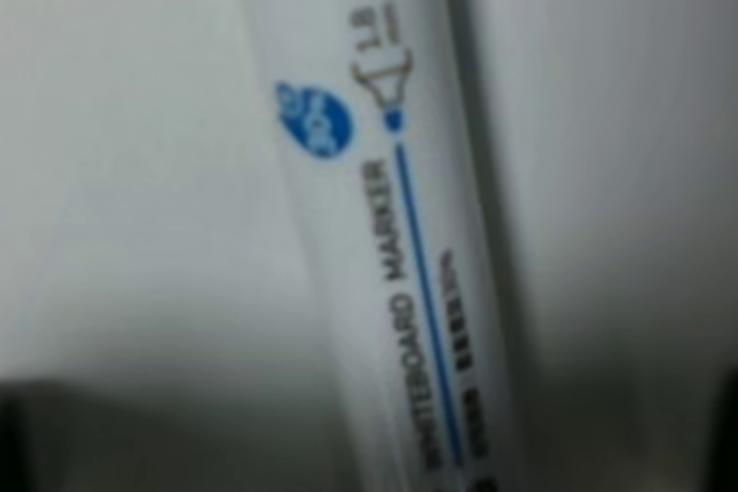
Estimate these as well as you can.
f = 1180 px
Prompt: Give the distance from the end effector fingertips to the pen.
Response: 4 cm from the fingertips.

